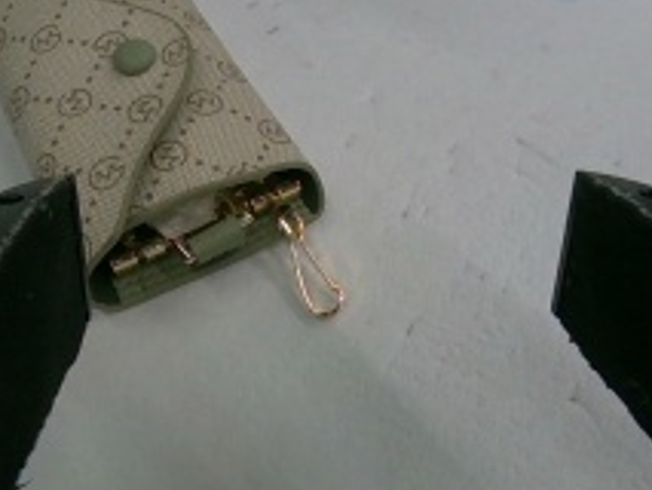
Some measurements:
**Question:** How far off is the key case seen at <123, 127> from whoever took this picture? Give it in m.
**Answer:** Roughly 0.144 m

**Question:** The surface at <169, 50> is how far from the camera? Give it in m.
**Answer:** Roughly 0.154 m

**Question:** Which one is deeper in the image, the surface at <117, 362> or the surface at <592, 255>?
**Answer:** The surface at <117, 362>

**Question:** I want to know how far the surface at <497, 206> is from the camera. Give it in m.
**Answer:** Roughly 0.177 m

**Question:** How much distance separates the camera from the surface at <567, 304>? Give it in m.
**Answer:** Roughly 0.113 m

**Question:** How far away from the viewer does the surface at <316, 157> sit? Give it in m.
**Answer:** Roughly 0.182 m

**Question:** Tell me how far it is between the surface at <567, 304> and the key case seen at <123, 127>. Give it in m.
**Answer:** Roughly 0.096 m

